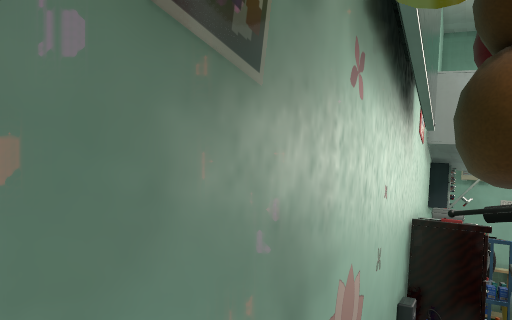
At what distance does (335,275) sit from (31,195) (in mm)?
595

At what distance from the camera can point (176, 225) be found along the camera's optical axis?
28.5 centimetres

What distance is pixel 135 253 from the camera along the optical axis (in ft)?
0.82

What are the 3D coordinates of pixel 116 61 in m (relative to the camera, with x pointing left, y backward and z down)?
(0.077, -0.228, -0.054)

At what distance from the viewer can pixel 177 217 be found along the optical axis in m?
0.29

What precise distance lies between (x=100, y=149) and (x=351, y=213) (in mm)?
639

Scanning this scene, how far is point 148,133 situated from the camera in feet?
0.83

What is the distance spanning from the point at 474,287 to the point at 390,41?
125.1 cm

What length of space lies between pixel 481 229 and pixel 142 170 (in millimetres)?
1923

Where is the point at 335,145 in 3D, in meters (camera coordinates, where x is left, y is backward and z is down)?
(-0.127, -0.659, -0.023)

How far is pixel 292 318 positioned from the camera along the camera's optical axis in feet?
1.68

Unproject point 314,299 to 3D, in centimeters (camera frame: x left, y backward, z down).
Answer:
(-8.4, -59.5, 20.1)

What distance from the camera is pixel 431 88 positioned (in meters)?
1.44

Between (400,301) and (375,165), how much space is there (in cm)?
90.4

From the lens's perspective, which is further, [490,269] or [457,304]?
[490,269]

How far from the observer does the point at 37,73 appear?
0.18 metres

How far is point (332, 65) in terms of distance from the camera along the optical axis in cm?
62.0

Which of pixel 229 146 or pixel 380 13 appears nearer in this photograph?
pixel 229 146

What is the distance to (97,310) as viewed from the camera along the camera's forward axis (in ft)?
0.73

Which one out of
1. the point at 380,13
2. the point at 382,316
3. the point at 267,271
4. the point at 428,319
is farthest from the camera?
the point at 428,319

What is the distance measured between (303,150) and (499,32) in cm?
26.3

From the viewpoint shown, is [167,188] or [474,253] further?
[474,253]

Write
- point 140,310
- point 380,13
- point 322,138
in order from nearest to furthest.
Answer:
point 140,310 < point 322,138 < point 380,13
